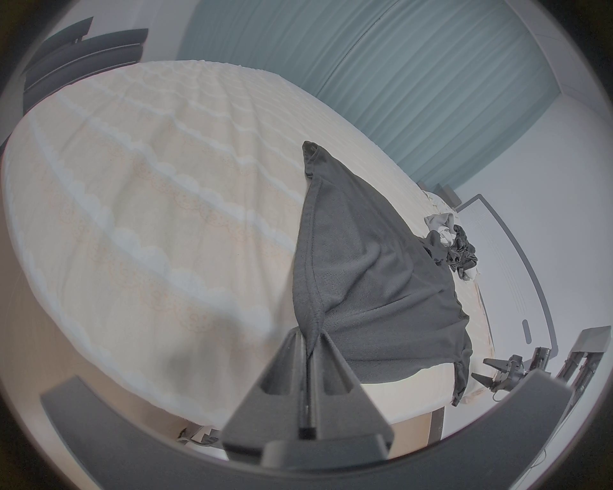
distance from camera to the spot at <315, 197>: 205 mm
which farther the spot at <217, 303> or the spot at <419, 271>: the spot at <419, 271>
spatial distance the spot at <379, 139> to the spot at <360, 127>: 208 mm
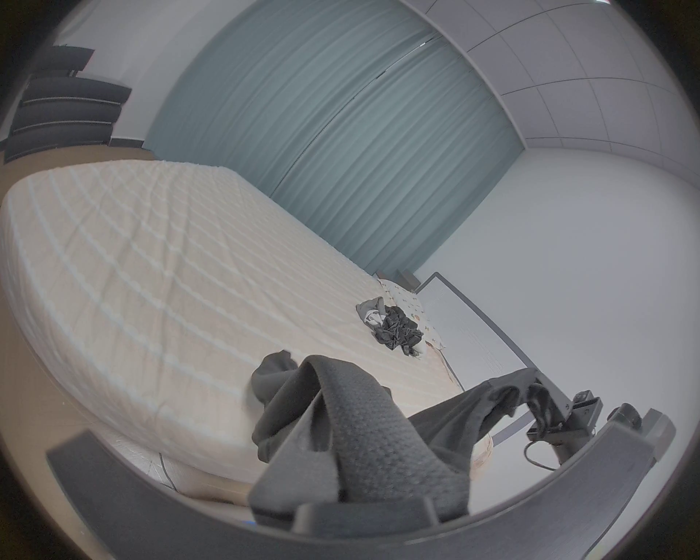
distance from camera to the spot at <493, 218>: 1575 mm
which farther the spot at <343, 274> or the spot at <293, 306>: the spot at <343, 274>
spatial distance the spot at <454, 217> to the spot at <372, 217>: 965 mm
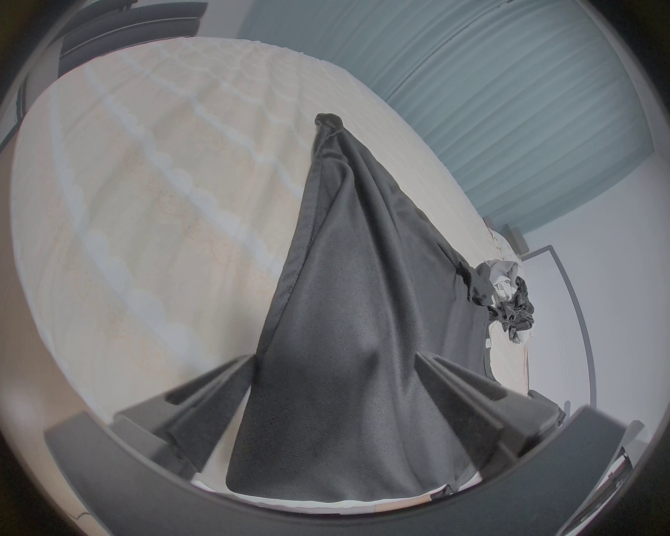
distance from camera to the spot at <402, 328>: 162 mm
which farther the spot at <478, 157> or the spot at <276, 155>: the spot at <478, 157>
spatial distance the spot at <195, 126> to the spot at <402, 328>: 278 mm
